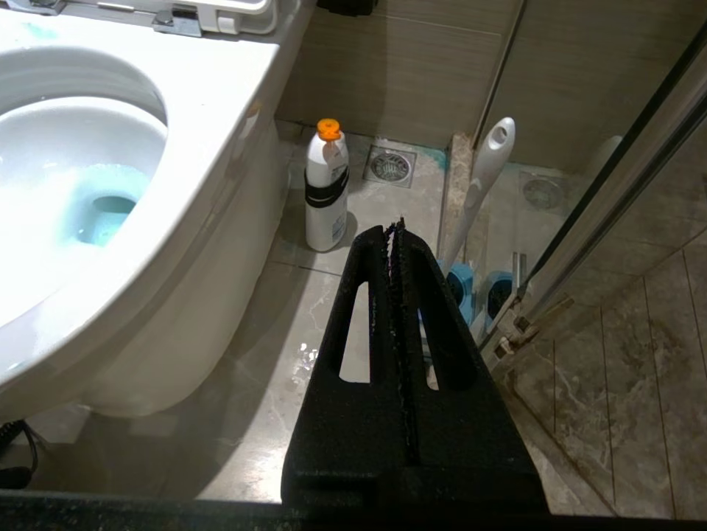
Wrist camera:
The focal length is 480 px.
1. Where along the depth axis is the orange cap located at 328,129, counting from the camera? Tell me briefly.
Around 651 mm.
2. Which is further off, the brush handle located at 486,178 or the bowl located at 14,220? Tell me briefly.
That would be the bowl.
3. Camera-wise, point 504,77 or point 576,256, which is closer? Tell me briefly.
Point 576,256, by the look of it.
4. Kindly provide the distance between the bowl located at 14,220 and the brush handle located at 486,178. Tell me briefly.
roughly 543 mm
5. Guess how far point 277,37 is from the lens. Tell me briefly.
Roughly 536 mm from the viewpoint.
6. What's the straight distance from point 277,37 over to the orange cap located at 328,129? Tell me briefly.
About 145 mm.
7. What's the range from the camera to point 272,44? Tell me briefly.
Roughly 530 mm from the viewpoint.
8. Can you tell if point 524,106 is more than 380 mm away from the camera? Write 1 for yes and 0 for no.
1
